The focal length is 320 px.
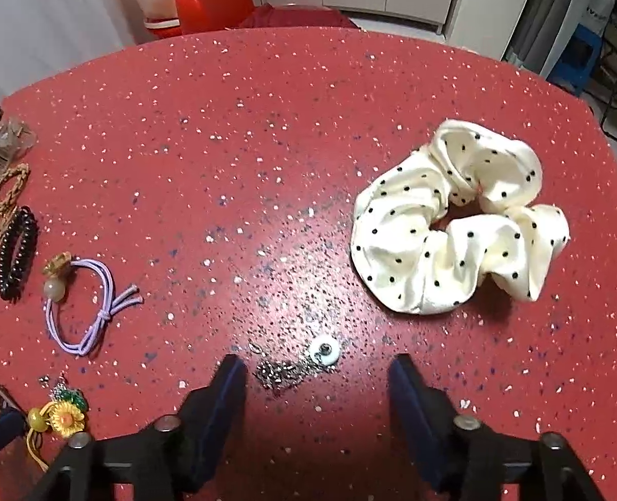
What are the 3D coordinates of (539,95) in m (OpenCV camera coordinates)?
(0.201, -0.145, 0.199)

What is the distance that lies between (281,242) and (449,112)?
14.2 cm

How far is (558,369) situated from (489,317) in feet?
0.171

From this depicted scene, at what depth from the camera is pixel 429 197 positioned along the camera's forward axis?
0.128 meters

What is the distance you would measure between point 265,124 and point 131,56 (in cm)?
20.5

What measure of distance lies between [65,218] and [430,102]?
0.246m

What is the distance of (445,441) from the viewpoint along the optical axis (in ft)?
0.211

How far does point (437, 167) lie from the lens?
0.404 ft

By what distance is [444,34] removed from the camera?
3.787ft

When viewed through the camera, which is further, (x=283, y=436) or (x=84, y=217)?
(x=84, y=217)

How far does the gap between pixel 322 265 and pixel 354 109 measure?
104 mm

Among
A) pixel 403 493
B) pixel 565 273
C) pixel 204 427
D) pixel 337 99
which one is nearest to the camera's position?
pixel 204 427

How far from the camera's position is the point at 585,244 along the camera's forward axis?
0.463 ft

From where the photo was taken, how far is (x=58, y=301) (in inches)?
5.29

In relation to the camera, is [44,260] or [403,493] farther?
[44,260]

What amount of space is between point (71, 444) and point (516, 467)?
0.120 metres

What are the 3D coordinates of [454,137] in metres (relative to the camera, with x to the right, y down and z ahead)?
(0.058, -0.047, 0.113)

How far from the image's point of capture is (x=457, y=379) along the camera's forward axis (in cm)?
11.6

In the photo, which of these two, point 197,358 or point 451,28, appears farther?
point 451,28

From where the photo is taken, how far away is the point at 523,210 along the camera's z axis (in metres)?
0.104

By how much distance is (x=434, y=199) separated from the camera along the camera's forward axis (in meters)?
0.128

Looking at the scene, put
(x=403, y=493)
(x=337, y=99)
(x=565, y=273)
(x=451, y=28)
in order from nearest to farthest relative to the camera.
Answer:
1. (x=403, y=493)
2. (x=565, y=273)
3. (x=337, y=99)
4. (x=451, y=28)

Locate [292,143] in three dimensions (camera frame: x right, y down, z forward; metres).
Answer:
(-0.009, -0.059, 0.168)
